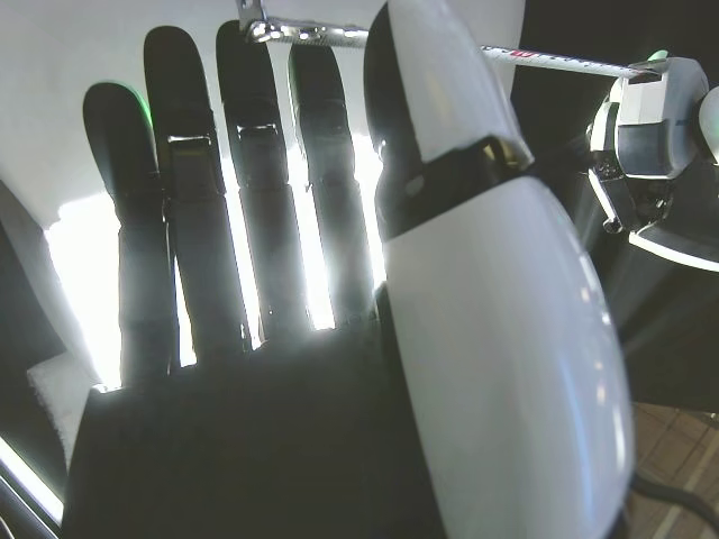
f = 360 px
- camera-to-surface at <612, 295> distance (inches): 29
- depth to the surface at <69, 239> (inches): 11
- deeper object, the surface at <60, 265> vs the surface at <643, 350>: surface at <643, 350>
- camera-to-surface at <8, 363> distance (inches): 20
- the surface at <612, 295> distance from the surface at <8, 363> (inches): 43
